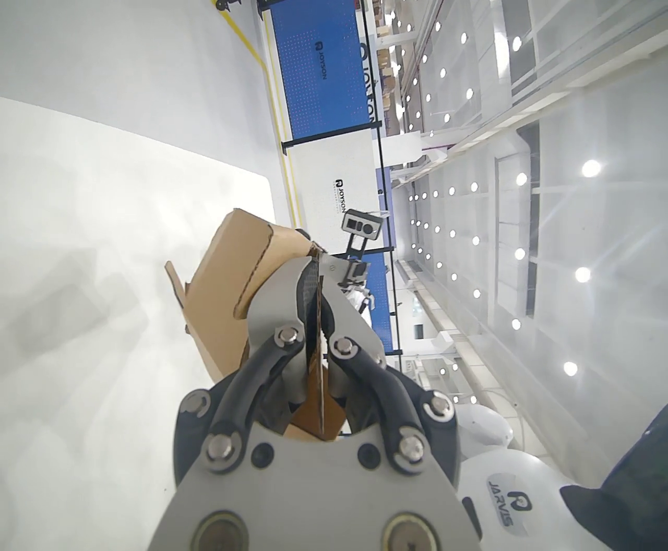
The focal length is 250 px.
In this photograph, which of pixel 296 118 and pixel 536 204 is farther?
pixel 536 204

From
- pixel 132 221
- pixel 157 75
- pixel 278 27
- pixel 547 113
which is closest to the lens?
pixel 132 221

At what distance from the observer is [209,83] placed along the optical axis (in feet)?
5.15

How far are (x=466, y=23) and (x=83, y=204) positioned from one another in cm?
671.7

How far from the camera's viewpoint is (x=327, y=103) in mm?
2806

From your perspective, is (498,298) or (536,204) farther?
(498,298)

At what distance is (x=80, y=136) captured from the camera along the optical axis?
227mm

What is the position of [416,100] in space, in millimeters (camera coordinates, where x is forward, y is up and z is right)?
(6061, 4486, 2433)

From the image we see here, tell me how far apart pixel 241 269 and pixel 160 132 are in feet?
4.63

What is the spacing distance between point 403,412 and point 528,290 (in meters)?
5.53

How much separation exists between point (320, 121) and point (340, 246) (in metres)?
1.47

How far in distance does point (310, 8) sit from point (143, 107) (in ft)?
9.41

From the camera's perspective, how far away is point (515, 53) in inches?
136.40

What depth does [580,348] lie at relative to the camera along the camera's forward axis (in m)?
3.29

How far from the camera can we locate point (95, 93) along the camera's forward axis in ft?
2.68

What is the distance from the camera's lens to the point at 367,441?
0.201ft

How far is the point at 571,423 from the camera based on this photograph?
3.38 meters

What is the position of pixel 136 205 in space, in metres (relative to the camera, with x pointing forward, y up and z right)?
(0.292, 0.089, -0.219)

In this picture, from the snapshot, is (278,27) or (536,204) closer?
(278,27)

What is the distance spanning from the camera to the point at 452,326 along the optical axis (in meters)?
6.13

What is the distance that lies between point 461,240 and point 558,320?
9.348 ft

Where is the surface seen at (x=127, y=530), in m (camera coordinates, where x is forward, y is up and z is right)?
(0.229, -0.261, -0.200)

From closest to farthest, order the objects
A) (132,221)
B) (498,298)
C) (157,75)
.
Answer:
(132,221) → (157,75) → (498,298)
